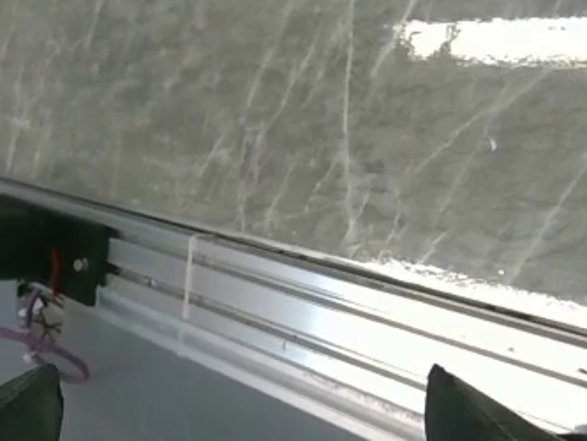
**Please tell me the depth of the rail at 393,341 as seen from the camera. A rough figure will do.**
39 centimetres

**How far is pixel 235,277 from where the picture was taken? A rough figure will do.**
47 centimetres

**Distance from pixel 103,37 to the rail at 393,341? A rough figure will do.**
35 centimetres

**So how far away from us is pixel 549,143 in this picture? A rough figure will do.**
33 centimetres

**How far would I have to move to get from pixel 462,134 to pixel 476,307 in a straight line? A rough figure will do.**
9 centimetres

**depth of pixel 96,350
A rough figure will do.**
58 centimetres

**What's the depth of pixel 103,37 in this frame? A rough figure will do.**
57 centimetres

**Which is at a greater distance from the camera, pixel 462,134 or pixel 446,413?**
pixel 462,134

